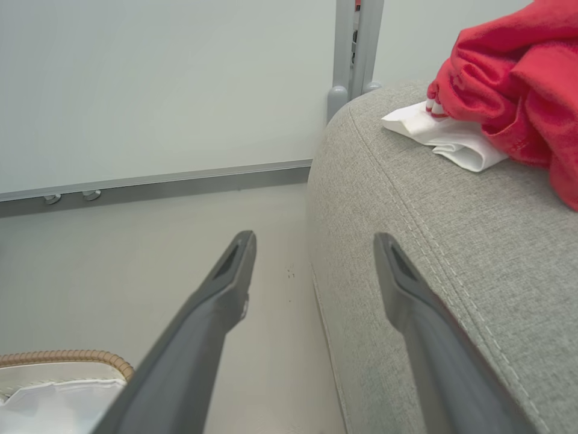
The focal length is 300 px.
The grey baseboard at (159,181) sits 70.6 centimeters from the camera.
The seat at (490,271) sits 14.5 centimeters from the camera.
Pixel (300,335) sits 48.5 centimeters from the camera.
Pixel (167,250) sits 63.9 centimeters from the camera.
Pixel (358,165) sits 25.9 centimeters from the camera.
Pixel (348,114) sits 32.0 centimeters from the camera.
